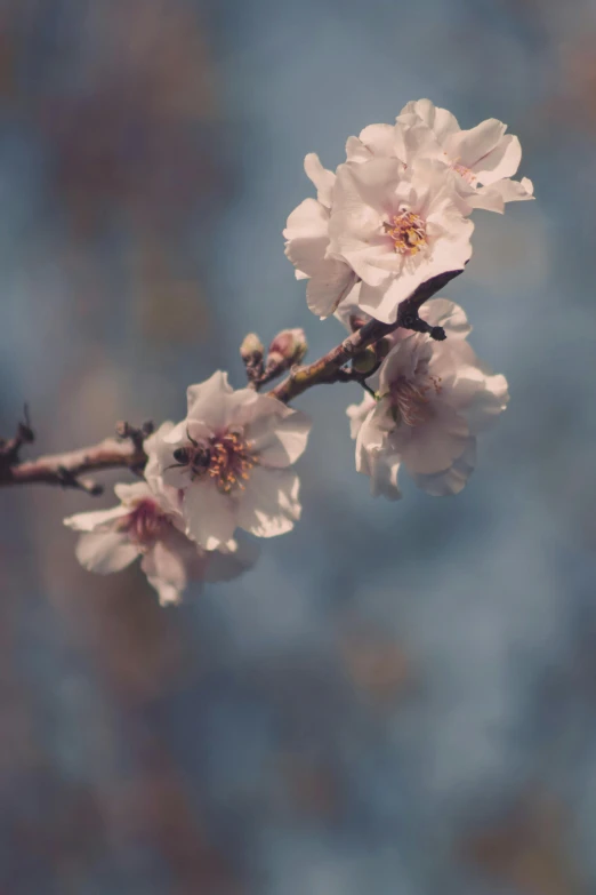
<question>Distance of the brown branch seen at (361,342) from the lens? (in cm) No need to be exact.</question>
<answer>Looks like 27 centimetres.</answer>
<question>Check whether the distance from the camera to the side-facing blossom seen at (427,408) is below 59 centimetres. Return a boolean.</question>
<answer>True</answer>
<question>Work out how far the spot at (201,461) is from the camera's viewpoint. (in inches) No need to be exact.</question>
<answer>It's 12 inches away.</answer>
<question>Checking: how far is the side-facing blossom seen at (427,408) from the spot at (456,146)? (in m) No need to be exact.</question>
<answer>Looks like 0.06 metres.</answer>
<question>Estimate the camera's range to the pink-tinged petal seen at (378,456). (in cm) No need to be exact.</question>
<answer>Estimated at 29 centimetres.</answer>
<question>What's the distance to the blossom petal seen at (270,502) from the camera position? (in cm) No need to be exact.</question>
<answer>It's 30 centimetres away.</answer>
